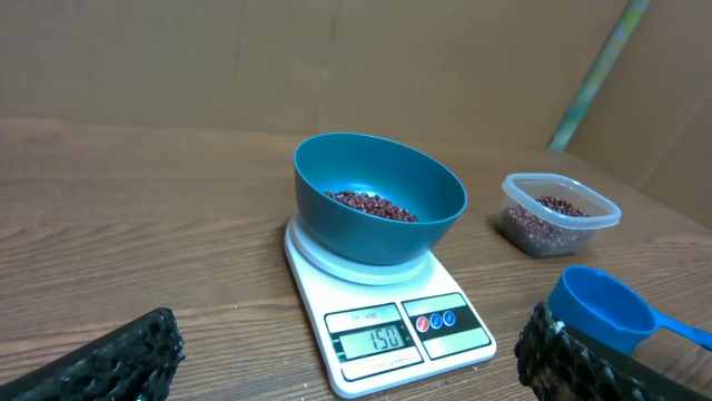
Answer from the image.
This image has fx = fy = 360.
Which side would I find the scale at column 402, row 332 on relative to my fingers, left or right?
right
distance left right from fingers to the small blue scoop at column 599, row 316? Measure in cm. Round it.
22 to the right
The scale at column 402, row 332: still ahead of the fingertips after they advance 7.6 centimetres in the direction they face?
Yep
how far forward must the claw go to be level with the blue bowl at column 345, row 160
Measure in cm. Round it. Digits only.
32
For alignment with the blue bowl at column 345, row 160, would you move the gripper left or right?
left
How much approach distance remains between the fingertips and the small blue scoop at column 599, row 316? Measure in cm. Round it. Digits only.
18
